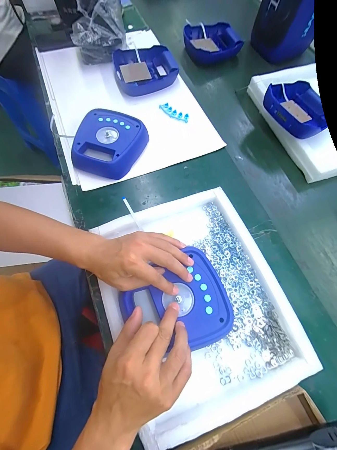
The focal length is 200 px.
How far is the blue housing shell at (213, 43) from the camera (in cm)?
68.2
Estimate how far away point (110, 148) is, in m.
0.471
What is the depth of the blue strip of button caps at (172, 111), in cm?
57.1
